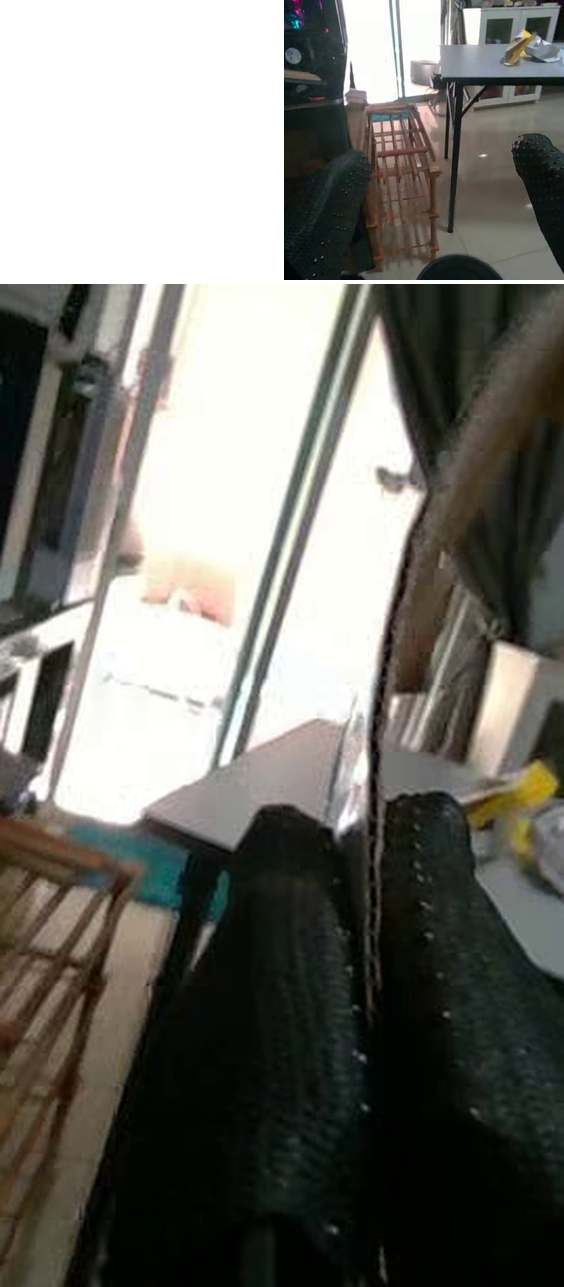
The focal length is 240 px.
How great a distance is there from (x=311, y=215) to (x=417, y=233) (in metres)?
1.05

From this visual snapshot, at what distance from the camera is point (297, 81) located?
0.58 metres

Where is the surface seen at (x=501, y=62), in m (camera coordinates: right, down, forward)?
(0.275, -0.272, 0.832)

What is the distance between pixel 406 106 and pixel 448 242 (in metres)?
0.62

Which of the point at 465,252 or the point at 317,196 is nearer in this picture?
the point at 317,196

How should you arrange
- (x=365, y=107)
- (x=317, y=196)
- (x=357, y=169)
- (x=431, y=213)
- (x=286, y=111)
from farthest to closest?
(x=365, y=107) → (x=431, y=213) → (x=286, y=111) → (x=357, y=169) → (x=317, y=196)

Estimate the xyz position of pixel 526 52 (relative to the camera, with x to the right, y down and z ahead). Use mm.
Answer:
(359, -304, 821)

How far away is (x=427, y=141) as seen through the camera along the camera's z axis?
82.6cm

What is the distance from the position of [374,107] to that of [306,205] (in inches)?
40.31

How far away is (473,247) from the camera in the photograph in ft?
3.23

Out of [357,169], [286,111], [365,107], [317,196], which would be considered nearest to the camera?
[317,196]

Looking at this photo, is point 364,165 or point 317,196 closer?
point 317,196

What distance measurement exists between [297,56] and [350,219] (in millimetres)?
841

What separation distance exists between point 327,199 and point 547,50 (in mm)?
926

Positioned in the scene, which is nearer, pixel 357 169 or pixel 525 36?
pixel 357 169

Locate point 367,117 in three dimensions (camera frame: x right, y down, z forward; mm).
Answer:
(-243, -94, 1026)

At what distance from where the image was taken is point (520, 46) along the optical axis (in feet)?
2.58

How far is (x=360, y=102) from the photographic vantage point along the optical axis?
1.11 metres

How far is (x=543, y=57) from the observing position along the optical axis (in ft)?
2.65

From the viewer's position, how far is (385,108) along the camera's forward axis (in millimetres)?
1034

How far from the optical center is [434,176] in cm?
74.1

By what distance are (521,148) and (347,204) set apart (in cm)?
6.7

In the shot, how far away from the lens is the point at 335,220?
0.07 meters
